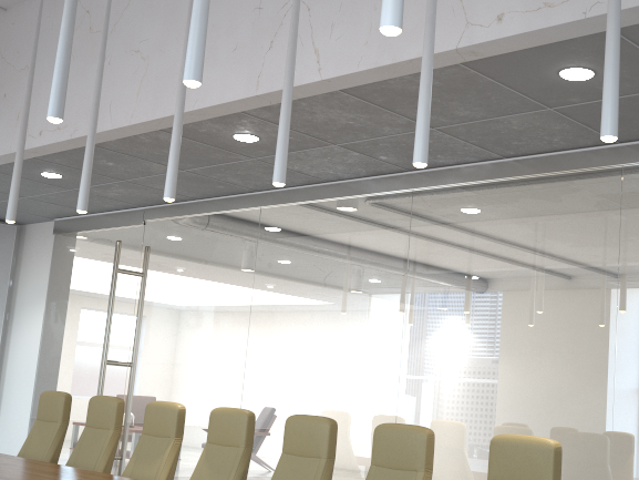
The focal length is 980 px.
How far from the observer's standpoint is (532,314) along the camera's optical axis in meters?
7.33

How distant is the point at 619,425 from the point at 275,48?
3.48 m

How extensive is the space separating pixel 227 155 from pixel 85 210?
1.98m

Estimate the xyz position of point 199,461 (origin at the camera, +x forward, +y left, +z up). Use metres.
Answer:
(6.97, 0.84, -1.55)

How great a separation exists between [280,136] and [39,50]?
4.54 metres

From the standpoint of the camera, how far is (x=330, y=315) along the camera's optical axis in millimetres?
8887

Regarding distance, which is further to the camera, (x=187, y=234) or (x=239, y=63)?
(x=187, y=234)

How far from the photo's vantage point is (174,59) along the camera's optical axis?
24.5 feet

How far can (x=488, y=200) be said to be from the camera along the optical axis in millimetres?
7817

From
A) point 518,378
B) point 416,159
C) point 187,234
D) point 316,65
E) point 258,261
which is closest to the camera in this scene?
point 416,159

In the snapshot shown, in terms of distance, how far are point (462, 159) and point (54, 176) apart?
14.1 ft

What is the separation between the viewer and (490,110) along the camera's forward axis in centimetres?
652

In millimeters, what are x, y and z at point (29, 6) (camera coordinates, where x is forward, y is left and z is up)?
(9391, 2710, 2189)

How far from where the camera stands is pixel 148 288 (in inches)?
434

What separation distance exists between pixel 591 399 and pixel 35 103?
5.45 metres

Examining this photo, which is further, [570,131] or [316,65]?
[570,131]

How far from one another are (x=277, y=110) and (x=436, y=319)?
2.24 meters

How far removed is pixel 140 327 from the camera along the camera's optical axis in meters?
11.0

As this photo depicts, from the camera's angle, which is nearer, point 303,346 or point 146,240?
point 303,346

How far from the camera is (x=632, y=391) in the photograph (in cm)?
663

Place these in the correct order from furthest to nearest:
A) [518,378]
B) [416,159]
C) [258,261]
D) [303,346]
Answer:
[258,261] > [303,346] > [518,378] > [416,159]

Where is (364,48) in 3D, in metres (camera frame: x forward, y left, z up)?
(5.97, -0.28, 1.17)

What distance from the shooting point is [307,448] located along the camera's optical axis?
20.6ft
